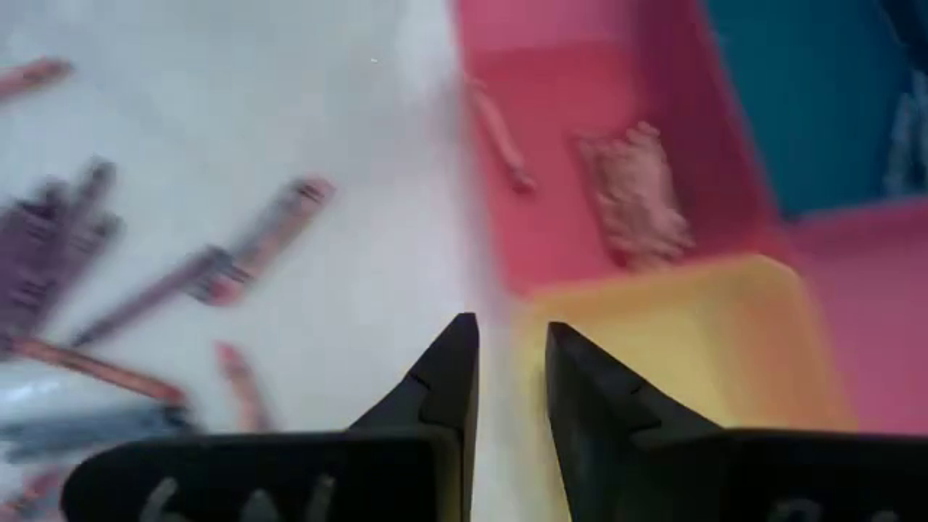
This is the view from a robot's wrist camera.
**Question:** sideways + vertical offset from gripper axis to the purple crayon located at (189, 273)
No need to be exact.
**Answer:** Left by 16 centimetres / down by 4 centimetres.

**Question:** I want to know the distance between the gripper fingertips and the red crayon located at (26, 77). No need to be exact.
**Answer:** 36 centimetres.

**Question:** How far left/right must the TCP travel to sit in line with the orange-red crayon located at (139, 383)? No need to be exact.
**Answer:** Left by 18 centimetres.

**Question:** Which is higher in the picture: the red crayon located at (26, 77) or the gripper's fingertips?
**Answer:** The red crayon located at (26, 77).

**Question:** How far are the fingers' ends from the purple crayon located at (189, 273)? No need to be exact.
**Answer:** 22 centimetres.

